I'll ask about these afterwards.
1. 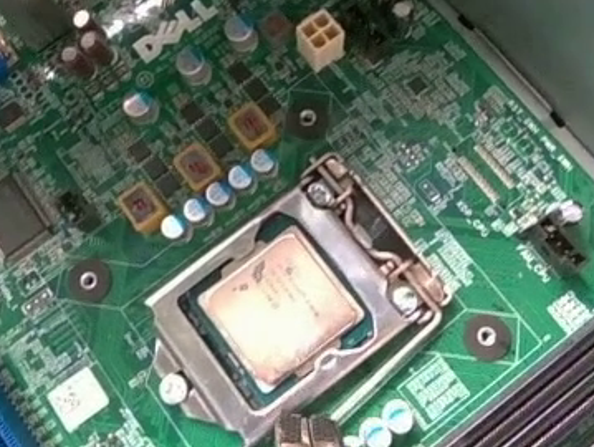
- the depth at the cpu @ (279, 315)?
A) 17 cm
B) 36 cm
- A)
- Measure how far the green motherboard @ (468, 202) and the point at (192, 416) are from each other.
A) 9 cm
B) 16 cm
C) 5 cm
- A)
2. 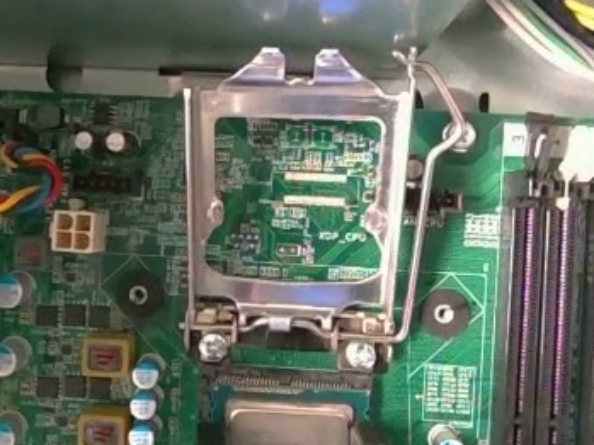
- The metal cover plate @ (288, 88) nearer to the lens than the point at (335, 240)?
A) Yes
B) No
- A)
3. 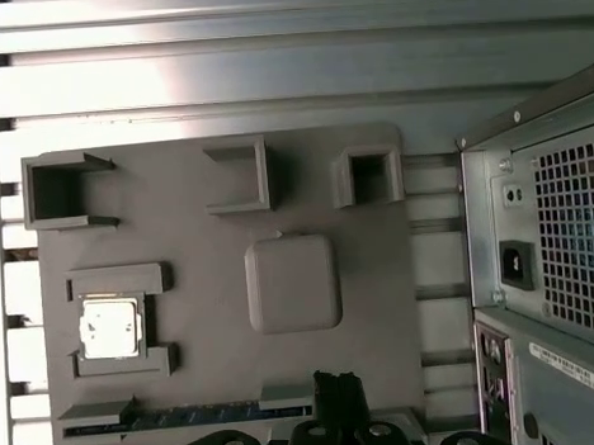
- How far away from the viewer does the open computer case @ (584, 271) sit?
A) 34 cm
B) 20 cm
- B)
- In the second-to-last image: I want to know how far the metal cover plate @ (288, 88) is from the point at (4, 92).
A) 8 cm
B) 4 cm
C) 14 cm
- A)
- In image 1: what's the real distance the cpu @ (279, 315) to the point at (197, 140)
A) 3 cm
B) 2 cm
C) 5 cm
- C)
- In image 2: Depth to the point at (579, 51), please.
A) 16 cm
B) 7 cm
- A)
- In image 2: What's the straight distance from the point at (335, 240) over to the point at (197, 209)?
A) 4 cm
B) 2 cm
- A)
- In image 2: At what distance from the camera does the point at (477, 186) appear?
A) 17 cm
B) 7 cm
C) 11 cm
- A)
